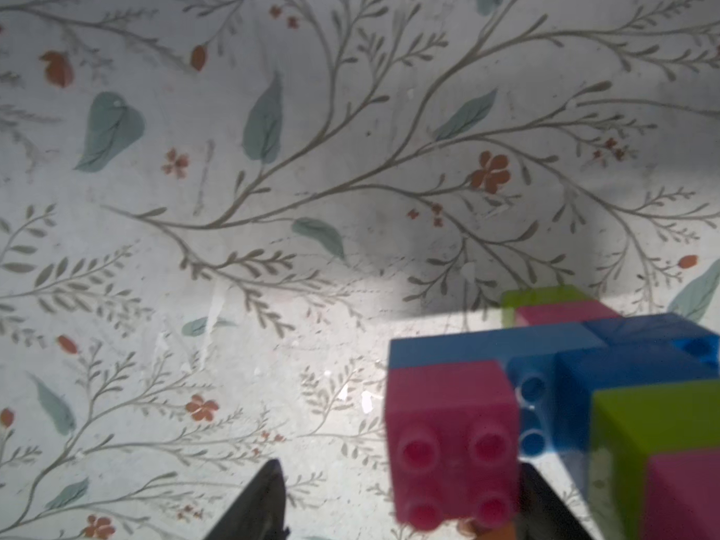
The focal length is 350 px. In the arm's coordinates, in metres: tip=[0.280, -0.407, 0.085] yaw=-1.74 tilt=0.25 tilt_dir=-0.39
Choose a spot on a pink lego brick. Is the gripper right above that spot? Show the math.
Pink lego brick: at (452, 414)
Spot straight below the gripper: (409, 482)
Error right in the picture ≈ 0.009 m
Error up in the picture ≈ 0.026 m
Picture right, in the arm's axes = (cos(yaw), sin(yaw)) = (cos(-1.74), sin(-1.74)) = (-0.168, -0.986)
Picture up, in the arm's axes = (-sin(yaw), cos(yaw)) = (0.986, -0.168)
Move = error right · picture right + error up · picture up = 0.009 · (-0.168, -0.986) + 0.026 · (0.986, -0.168) = (0.024, -0.013) m
Goal = tip + move = (0.280, -0.407) + (0.024, -0.013) = (0.304, -0.420) m
Length of the move = √(0.024² + (-0.013)²) = 0.027 m
Lined up (within 0.02 m)? 0.027 ≥ 0.02, so no
